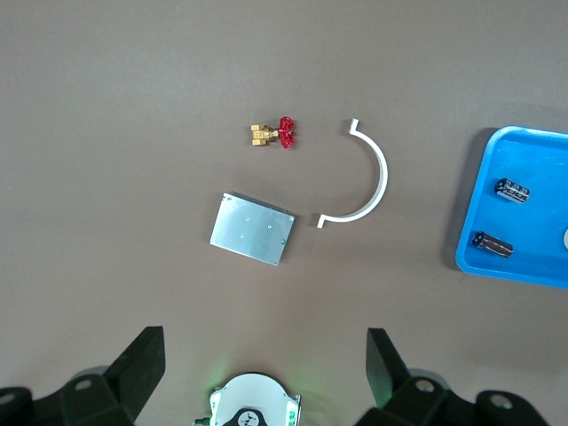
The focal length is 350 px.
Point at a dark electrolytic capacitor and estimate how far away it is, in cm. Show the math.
Position in the image: (485, 241)
Edges: (474, 236), (512, 254)
Size in pixels = sqrt((512 - 474)^2 + (254 - 236)^2) = 42 px
Real size: about 7.1 cm
Distance from the camera = focal length * real size / size in pixels = 350 * 7.1 / 42 = 59.2 cm
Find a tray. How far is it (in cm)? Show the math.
Position in the image: (525, 155)
Edges: (510, 279), (533, 129)
Size in pixels = sqrt((533 - 510)^2 + (279 - 129)^2) = 152 px
Real size: about 26.3 cm
Distance from the camera = focal length * real size / size in pixels = 350 * 26.3 / 152 = 60.6 cm
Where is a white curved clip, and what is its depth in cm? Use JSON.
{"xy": [383, 177], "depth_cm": 59.2}
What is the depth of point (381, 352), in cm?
12.7
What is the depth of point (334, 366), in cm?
71.5
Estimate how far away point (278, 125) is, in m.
0.603
